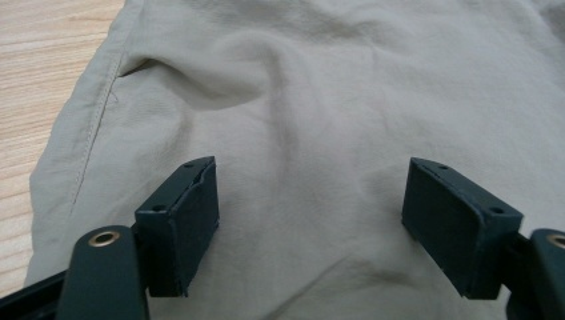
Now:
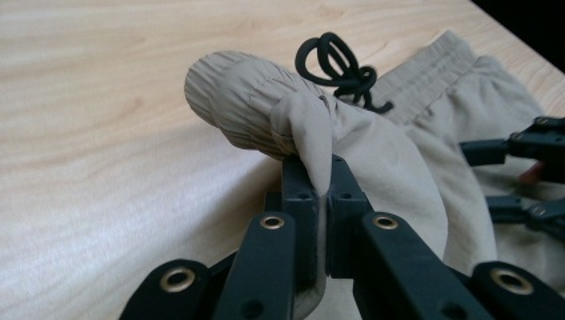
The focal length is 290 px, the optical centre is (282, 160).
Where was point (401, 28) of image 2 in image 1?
out of view
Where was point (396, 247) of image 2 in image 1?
on the gripper
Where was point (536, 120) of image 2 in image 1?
moved
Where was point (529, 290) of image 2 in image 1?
on the gripper
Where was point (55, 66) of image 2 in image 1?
out of view
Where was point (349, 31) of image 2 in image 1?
out of view
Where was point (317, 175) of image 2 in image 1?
moved
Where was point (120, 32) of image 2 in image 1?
out of view
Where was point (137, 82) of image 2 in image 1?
out of view
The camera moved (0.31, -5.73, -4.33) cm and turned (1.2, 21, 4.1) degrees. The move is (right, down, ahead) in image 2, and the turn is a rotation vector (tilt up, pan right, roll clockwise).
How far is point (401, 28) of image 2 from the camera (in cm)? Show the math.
Same point in image 1: out of view, so can't triangulate
Depth by eye ≈ 36.4 cm
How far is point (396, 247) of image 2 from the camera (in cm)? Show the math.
Same point in image 1: it moves with the camera, so can't triangulate
Depth by eye ≈ 6.2 cm
